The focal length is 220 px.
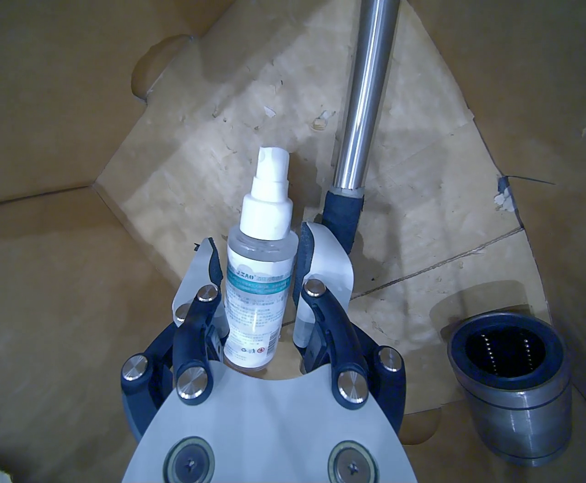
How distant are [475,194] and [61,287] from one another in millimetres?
231

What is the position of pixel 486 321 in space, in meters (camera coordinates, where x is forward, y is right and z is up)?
(0.118, 0.123, -0.050)

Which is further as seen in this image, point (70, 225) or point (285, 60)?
point (70, 225)

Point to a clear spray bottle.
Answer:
(257, 278)

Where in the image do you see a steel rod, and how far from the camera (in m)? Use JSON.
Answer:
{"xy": [364, 90], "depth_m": 0.091}

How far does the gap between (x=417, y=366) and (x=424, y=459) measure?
0.205 feet

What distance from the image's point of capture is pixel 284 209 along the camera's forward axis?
3.90 inches

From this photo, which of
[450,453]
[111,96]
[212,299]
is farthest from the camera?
[450,453]

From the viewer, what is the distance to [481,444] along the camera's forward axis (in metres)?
0.121

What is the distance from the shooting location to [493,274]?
11.4cm

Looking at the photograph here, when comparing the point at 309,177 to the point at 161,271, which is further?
the point at 161,271

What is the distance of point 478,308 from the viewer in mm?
123

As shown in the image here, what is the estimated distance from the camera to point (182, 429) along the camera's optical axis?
49 mm

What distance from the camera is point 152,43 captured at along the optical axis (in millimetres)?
94

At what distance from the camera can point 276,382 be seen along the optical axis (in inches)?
2.29

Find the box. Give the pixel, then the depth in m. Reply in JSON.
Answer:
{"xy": [54, 114], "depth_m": 0.091}

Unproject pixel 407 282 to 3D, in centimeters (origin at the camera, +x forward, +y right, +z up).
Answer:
(12.9, 7.7, -2.8)

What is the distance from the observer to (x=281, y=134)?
0.381 feet

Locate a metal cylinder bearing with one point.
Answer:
(509, 385)

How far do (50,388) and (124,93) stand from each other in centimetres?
15.2

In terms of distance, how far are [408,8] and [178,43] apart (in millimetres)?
109
